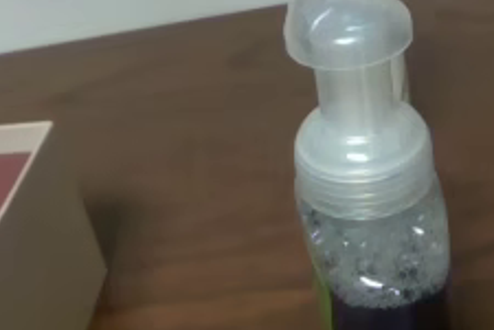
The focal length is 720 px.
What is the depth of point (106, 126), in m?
0.487
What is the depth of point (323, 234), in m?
0.205
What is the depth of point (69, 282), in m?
0.309
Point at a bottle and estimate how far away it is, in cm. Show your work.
Pixel: (365, 170)
Edge pixels: (307, 230), (445, 205)
Span in the image = √((445 − 307)² + (230 − 205)²) = 140 px
Real span ≈ 4.1 cm
Distance from the camera = focal length × real span / span in the image = 720 × 4.1 / 140 = 21.1 cm
